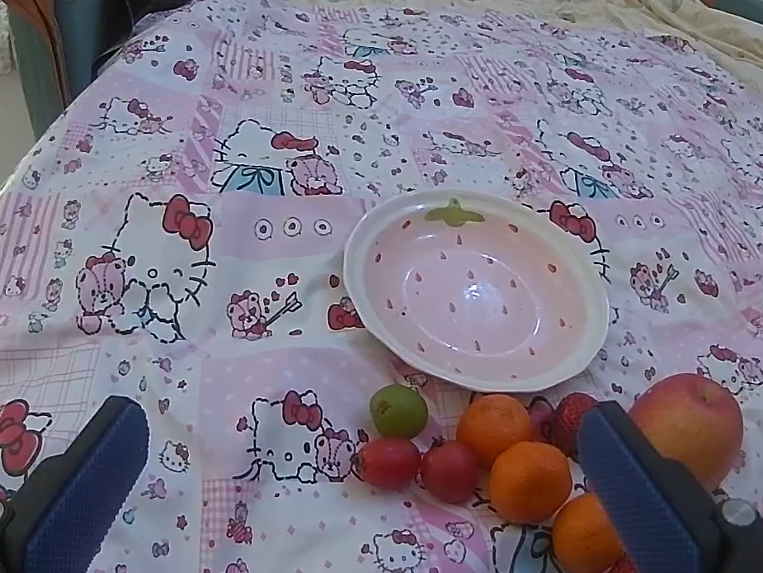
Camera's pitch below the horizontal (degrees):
47 degrees
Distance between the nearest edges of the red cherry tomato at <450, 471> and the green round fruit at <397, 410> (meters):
0.016 meters
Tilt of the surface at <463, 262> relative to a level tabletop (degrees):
2 degrees
